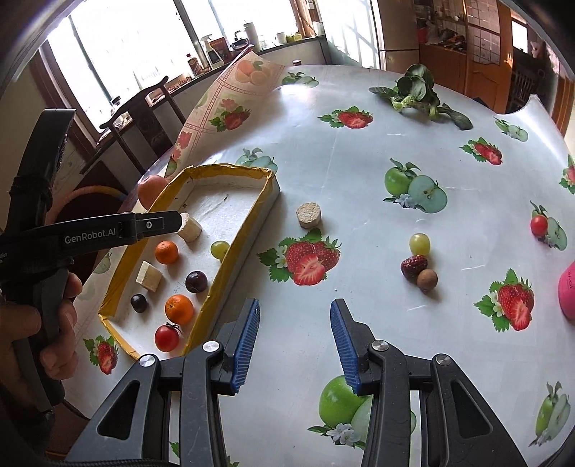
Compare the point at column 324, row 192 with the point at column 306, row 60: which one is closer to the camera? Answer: point at column 324, row 192
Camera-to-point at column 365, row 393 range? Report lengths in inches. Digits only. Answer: 2.5
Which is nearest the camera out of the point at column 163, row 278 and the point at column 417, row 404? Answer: point at column 417, row 404
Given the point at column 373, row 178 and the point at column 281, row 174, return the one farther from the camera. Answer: point at column 281, row 174
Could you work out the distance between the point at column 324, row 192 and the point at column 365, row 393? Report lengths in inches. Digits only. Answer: 10.2
